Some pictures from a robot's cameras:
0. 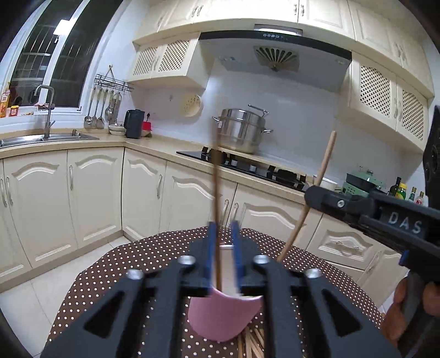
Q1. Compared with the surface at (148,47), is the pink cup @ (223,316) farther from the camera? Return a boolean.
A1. false

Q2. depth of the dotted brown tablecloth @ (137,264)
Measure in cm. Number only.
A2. 24.2

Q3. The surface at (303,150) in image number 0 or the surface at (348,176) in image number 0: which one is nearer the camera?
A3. surface at (348,176) in image number 0

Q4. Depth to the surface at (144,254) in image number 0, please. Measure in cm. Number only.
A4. 27.1

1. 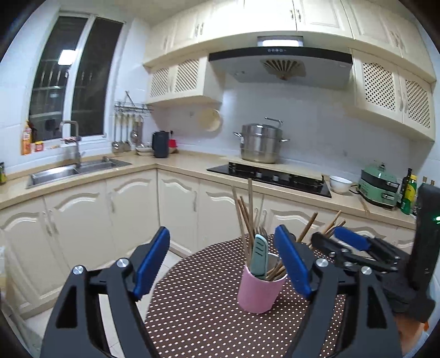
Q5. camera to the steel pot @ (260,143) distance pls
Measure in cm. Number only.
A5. 102.9

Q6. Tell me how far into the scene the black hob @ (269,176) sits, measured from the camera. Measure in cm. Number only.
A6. 96.1

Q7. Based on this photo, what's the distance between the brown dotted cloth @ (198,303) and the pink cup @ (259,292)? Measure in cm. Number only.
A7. 13.5

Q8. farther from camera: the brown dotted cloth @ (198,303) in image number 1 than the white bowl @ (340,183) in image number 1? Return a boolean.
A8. false

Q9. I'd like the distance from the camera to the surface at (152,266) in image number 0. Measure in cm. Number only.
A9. 24.9

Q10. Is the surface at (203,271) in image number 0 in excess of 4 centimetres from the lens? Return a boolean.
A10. true

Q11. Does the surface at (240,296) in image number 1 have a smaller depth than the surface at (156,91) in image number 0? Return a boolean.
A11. true

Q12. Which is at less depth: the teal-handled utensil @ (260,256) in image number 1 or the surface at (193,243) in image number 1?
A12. teal-handled utensil @ (260,256) in image number 1

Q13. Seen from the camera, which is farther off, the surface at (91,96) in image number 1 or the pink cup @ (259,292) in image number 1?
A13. surface at (91,96) in image number 1

